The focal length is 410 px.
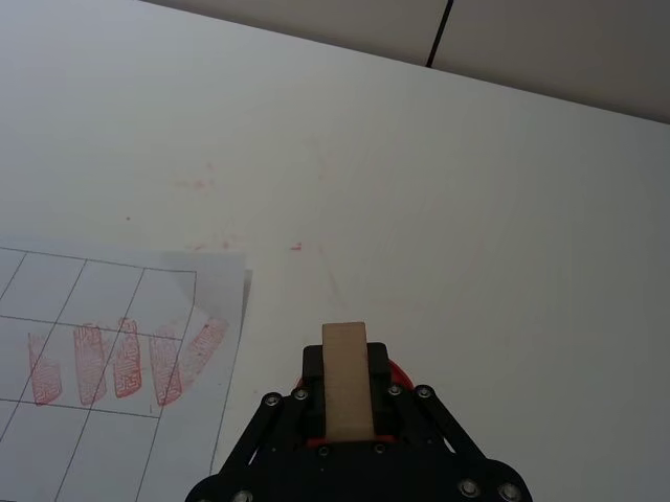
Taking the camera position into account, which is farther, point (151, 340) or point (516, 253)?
point (516, 253)

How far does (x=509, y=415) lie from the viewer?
0.22 metres

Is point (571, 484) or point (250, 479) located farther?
point (571, 484)

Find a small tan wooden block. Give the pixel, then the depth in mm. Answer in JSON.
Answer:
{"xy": [344, 394], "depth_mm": 147}

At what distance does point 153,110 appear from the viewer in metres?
0.29

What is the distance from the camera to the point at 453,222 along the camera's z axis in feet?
0.92

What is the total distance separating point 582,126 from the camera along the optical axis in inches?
12.91

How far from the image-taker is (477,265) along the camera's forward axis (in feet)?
0.88

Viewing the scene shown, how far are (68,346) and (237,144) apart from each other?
0.16 m

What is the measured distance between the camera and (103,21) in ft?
1.07

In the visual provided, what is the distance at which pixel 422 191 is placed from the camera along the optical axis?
288 millimetres

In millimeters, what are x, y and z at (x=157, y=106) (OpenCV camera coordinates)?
(-124, -104, 294)

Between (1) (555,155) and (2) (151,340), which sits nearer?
(2) (151,340)

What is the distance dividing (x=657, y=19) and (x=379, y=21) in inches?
7.78

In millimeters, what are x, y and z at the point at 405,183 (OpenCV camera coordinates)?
(53, -48, 289)

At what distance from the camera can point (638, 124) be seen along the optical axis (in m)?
0.33

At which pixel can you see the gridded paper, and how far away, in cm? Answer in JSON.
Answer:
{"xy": [93, 302], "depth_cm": 22.8}

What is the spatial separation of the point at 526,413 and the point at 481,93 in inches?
9.62

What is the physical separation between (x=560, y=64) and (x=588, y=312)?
0.669ft
